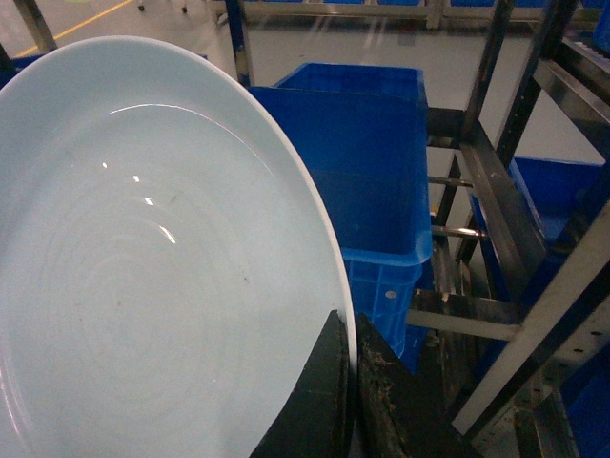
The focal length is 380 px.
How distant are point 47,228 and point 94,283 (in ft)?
0.096

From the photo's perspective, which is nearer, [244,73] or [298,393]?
[298,393]

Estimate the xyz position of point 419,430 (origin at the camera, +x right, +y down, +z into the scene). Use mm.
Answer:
(18, 32, 63)

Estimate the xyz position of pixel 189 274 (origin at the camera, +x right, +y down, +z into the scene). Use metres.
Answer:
(-0.039, 0.012, 0.123)

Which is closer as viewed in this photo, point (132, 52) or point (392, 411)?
point (392, 411)

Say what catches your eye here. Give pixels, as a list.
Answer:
- blue tray (367, 210)

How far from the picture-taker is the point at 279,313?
110 millimetres

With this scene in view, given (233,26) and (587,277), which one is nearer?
(587,277)

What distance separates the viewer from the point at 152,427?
0.414ft

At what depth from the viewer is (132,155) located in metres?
0.131

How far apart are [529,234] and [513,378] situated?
0.738 feet

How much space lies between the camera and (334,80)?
1133 mm

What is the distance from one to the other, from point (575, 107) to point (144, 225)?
77.1 cm

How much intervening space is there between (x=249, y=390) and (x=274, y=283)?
0.033 metres

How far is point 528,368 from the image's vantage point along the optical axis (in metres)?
0.539

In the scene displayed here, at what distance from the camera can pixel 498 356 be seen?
582 mm

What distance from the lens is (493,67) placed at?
0.969 meters

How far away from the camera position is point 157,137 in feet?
0.414
